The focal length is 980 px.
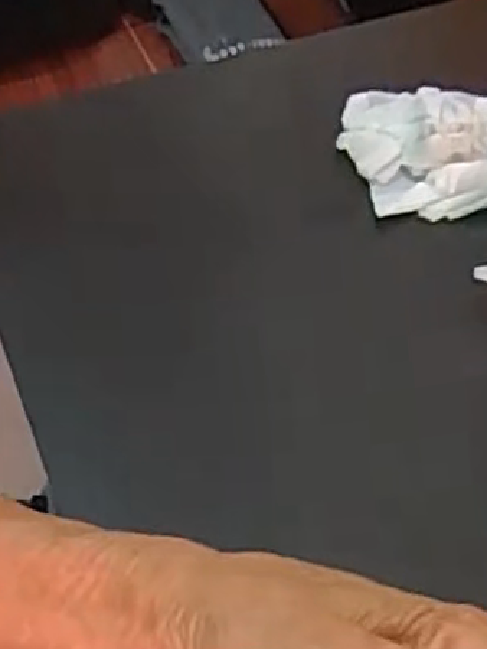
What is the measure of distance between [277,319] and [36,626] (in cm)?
24.3

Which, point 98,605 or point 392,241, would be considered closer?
point 98,605

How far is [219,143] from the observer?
54.5 centimetres

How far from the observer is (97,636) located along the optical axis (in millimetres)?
262

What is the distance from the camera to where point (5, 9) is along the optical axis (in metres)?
1.074

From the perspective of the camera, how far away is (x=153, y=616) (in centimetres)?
24.7

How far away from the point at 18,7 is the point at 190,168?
0.602m

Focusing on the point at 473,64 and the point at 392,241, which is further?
the point at 473,64

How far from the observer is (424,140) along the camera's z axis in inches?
17.29

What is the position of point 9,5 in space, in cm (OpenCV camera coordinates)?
(-24.3, -32.8, 106.9)

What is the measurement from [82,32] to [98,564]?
85.6 cm

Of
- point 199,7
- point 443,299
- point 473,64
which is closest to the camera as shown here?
point 443,299

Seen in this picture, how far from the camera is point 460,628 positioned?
0.223m

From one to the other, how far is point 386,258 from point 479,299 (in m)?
0.047

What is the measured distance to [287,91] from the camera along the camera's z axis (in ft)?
1.707

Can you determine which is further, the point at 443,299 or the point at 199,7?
the point at 199,7

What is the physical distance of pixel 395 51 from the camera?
0.570 m

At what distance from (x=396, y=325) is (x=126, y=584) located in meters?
0.236

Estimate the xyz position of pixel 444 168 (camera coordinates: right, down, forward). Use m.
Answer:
(0.088, -0.068, 0.437)

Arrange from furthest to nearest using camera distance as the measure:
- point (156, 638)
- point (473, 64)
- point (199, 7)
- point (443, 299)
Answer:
point (199, 7) > point (473, 64) > point (443, 299) > point (156, 638)

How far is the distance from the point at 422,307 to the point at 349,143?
3.30 inches

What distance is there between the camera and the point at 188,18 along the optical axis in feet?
3.300

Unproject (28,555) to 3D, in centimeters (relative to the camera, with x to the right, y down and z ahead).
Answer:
(-6.2, 6.6, 27.5)
